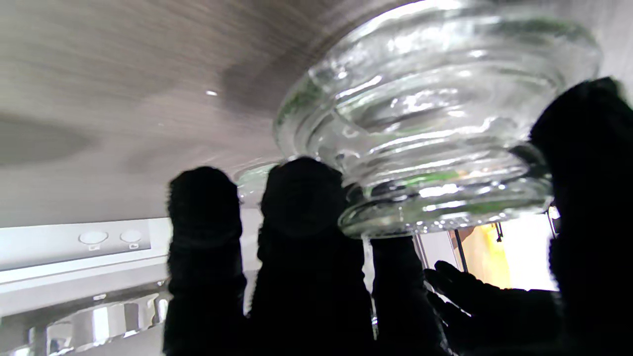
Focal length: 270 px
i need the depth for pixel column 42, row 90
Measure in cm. 7.7
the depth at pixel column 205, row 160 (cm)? 16.6
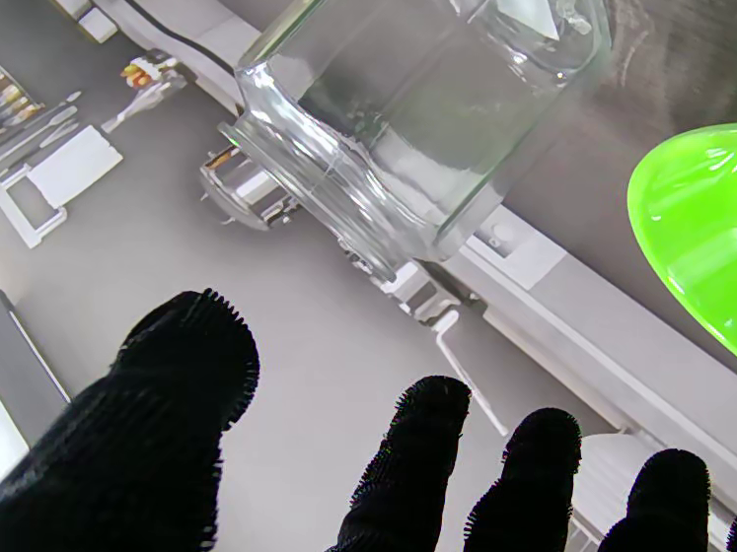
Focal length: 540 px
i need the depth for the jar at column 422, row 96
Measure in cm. 21.0
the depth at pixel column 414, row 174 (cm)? 20.5
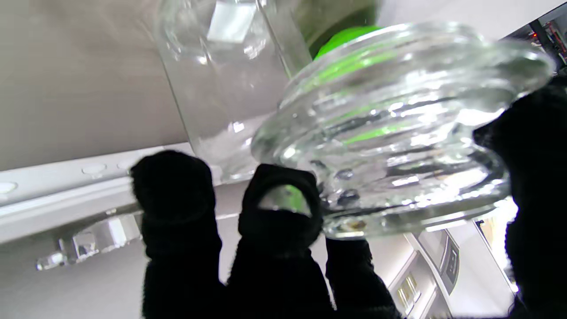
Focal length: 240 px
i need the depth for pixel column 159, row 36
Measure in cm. 21.1
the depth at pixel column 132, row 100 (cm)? 28.5
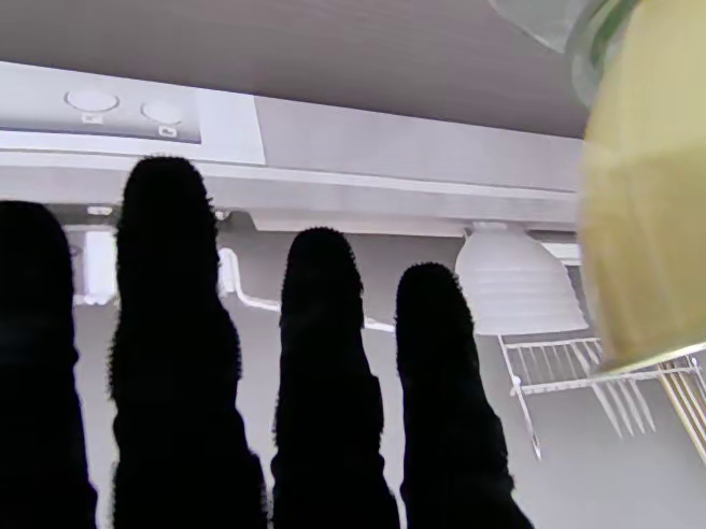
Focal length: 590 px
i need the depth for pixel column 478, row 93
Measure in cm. 43.7
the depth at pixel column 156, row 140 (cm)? 34.3
